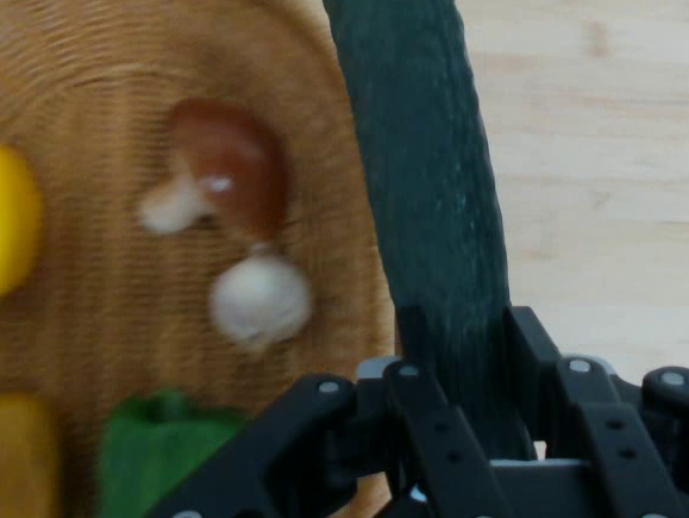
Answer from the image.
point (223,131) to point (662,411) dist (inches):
9.8
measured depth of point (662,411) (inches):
5.7
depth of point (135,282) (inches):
15.0
